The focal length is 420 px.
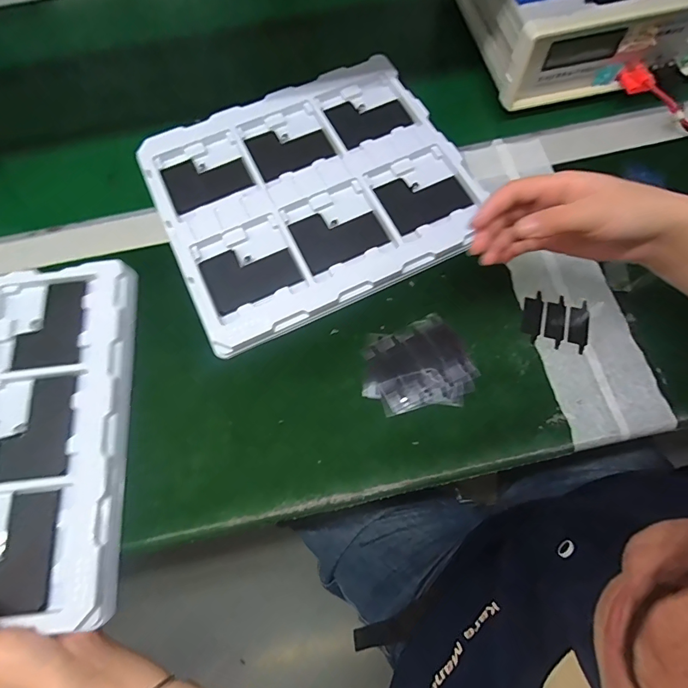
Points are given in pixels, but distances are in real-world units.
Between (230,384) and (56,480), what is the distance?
16.4 cm

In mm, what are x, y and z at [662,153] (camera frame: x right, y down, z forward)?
(353, -211, 464)

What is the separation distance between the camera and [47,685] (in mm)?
296

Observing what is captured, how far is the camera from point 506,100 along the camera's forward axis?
0.47 meters

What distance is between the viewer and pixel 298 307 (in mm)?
408

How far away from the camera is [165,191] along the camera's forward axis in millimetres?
457

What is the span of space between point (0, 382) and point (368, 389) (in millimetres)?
340

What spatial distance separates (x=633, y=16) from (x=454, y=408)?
42.1 cm

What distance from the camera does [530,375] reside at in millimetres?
392

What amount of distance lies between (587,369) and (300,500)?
28.7 centimetres

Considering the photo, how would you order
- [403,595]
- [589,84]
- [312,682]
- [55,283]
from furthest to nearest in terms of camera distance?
1. [312,682]
2. [403,595]
3. [589,84]
4. [55,283]

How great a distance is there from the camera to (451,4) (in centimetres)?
55.5

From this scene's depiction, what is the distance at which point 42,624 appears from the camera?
0.32 metres

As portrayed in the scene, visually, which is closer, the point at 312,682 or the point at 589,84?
the point at 589,84

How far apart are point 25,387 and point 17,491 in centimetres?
9.2

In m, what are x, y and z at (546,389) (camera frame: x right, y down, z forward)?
(0.187, 0.042, 0.387)

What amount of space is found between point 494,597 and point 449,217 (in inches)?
13.34

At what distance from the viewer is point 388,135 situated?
0.47 meters

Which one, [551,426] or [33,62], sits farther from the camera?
[33,62]

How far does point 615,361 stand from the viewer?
392 mm

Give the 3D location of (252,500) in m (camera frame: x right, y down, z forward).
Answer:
(-0.079, 0.136, 0.363)

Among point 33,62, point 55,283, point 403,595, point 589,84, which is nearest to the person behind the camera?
point 55,283
